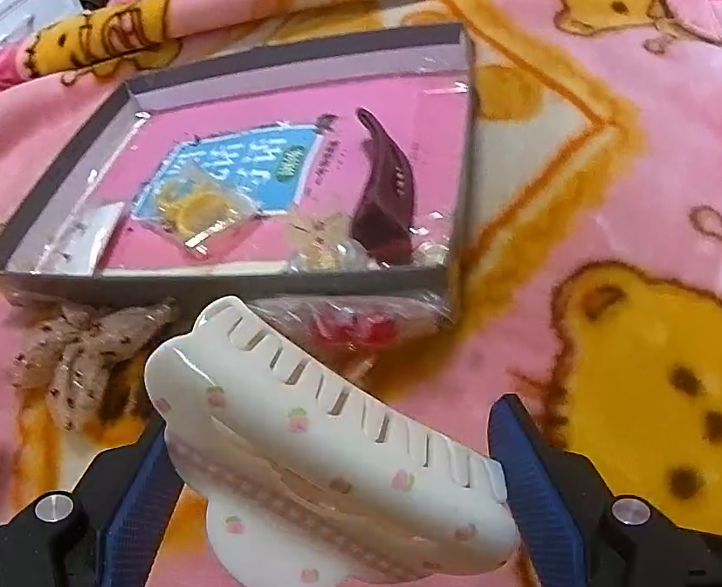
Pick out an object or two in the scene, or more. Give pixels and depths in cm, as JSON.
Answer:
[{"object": "maroon clip", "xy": [383, 192], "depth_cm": 25.1}, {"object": "tray", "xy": [462, 183], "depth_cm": 23.7}, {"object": "beige bow clip", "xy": [86, 349], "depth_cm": 25.0}]

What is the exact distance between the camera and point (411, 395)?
21.7cm

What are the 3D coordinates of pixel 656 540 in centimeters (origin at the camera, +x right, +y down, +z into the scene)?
(4.6, 3.9, 6.7)

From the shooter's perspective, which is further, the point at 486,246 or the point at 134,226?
the point at 134,226

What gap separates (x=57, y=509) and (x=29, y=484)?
20.1cm

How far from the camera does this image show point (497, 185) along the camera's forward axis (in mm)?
281

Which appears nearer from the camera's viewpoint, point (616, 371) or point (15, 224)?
point (616, 371)

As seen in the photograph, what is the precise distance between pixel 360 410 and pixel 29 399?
0.253m

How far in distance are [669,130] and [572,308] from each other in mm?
138

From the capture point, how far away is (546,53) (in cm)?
34.5

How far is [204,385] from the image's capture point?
0.284 feet

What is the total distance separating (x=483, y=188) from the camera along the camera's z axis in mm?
283

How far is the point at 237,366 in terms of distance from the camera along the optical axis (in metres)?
0.088

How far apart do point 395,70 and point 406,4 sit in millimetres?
131

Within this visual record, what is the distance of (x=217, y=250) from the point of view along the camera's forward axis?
29.7 centimetres

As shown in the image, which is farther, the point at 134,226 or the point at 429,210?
the point at 134,226

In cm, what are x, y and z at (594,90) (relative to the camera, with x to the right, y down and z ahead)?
(15.1, -12.9, 30.4)

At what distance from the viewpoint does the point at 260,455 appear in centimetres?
9.1
